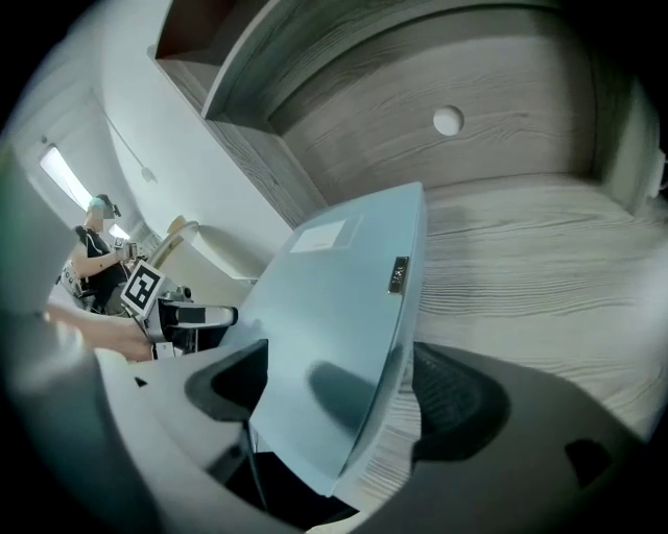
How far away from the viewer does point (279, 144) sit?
28.3 centimetres

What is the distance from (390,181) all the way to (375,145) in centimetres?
8.0

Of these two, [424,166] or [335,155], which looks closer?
[424,166]

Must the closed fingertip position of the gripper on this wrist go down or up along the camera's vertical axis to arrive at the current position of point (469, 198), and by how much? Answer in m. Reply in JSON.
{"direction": "up", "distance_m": 0.164}

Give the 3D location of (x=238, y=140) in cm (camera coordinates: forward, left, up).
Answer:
(21.5, 17.9, 23.1)

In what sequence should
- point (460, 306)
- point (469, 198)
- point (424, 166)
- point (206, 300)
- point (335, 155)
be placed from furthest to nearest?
point (206, 300), point (335, 155), point (424, 166), point (469, 198), point (460, 306)

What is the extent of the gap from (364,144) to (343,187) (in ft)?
0.363

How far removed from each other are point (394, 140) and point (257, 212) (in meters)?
0.314

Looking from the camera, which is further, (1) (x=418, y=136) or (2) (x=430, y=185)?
(2) (x=430, y=185)

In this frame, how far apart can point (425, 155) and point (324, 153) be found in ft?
0.661

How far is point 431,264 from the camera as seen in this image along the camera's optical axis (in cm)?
17.2

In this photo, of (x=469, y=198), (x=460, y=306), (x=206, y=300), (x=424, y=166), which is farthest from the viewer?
(x=206, y=300)

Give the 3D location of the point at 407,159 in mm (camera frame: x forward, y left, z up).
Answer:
(246, -132, 200)

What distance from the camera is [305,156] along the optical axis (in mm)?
311

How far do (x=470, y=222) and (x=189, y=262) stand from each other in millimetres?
995

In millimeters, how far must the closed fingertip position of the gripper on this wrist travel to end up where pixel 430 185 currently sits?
331

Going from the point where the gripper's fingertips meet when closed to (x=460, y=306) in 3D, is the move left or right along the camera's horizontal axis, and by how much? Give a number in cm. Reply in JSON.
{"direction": "right", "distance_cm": 12.5}

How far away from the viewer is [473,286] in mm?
127

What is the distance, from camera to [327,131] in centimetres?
25.1

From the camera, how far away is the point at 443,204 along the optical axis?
22.6 cm

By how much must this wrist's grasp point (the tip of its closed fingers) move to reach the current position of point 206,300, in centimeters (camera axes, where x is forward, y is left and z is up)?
(53.9, 64.1, -11.9)

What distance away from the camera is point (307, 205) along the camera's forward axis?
13.71 inches

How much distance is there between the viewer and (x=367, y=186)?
323 millimetres

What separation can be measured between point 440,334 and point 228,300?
932 millimetres

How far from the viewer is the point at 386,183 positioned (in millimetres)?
301

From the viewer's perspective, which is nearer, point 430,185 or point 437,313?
point 437,313

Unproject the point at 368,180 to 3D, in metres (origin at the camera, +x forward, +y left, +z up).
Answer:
(0.312, -0.070, 0.184)
